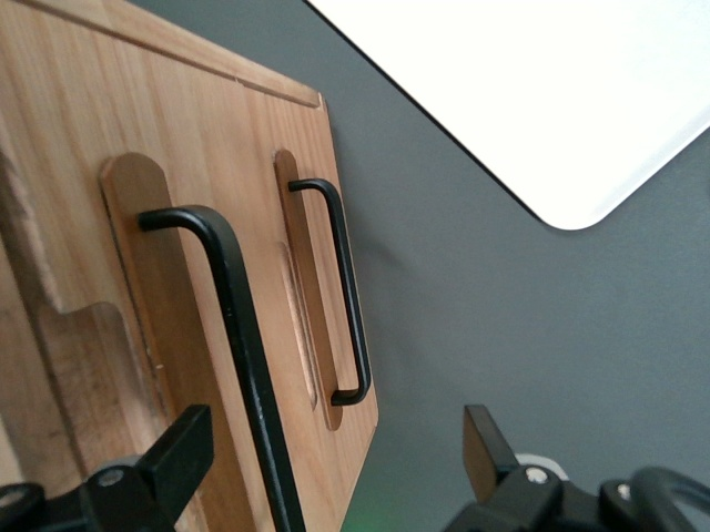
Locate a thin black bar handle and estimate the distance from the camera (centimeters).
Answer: (x=239, y=334), 15.5cm
